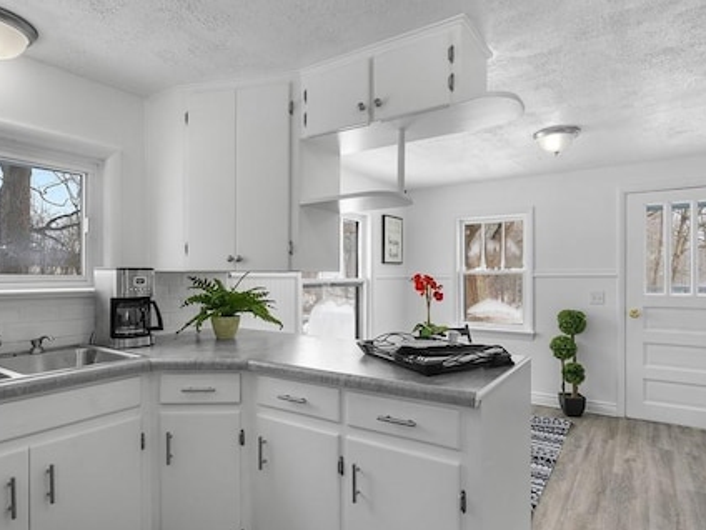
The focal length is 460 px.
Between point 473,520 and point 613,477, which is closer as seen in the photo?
point 473,520

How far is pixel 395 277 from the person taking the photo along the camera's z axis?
5.26 m

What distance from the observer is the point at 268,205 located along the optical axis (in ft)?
8.12

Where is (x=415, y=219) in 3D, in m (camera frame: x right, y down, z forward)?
(0.73, -0.53, 5.36)

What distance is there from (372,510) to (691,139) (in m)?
3.56

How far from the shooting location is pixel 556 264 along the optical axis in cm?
453

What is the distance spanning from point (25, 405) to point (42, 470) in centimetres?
25

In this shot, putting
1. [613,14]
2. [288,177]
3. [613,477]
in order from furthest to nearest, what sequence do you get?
1. [613,477]
2. [288,177]
3. [613,14]

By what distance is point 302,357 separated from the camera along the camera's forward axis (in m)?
2.00

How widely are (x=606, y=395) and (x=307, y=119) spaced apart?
12.3 ft

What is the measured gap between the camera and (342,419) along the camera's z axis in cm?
169

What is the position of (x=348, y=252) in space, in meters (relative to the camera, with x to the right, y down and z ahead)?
(-0.04, -0.13, 4.82)

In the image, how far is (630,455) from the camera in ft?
10.7

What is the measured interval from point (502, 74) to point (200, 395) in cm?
211

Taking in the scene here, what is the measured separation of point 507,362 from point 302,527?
3.36 feet

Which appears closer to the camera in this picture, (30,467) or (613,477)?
(30,467)

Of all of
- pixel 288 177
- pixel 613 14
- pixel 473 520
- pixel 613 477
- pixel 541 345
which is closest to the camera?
pixel 473 520

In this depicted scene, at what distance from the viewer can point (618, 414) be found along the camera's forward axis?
4.15 meters

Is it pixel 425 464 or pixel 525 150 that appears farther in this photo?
pixel 525 150

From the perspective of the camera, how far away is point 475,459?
1399mm

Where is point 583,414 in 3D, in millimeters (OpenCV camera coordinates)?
(2146, 1387, 4223)

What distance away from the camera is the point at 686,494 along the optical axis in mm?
2693

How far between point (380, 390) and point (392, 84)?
1.32 m
